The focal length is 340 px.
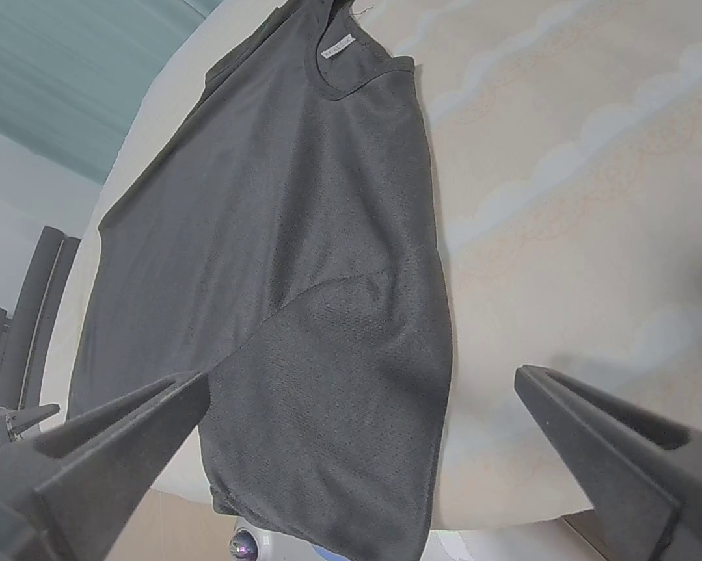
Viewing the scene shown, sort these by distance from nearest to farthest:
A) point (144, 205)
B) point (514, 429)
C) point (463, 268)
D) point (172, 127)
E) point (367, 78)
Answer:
point (514, 429), point (463, 268), point (367, 78), point (144, 205), point (172, 127)

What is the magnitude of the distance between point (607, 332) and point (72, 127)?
8.984 ft

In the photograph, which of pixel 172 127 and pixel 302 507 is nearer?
pixel 302 507

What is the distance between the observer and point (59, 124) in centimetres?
165.9

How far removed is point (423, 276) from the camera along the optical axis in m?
0.14

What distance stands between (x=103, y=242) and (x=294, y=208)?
0.60 m

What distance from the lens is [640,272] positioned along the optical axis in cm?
9.4

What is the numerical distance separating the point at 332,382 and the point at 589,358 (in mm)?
106

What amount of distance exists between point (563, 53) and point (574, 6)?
0.04 meters

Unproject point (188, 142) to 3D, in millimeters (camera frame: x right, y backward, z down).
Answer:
(-238, -431, -191)

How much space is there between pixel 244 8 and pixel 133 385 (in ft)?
2.64

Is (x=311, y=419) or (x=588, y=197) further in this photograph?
(x=311, y=419)

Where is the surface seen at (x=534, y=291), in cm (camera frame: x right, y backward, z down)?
(6.8, -11.8, 0.6)

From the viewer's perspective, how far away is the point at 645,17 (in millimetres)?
96

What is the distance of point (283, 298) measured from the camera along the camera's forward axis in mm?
194

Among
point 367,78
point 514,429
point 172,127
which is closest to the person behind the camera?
point 514,429

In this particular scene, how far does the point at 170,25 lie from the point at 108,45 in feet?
1.34

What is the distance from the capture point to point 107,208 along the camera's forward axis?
75.5 cm

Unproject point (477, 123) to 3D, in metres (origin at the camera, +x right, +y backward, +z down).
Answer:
(0.065, -0.150, -0.077)

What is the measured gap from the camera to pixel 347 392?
152 mm

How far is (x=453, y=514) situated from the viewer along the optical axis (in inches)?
4.74

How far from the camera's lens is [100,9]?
1.09 m
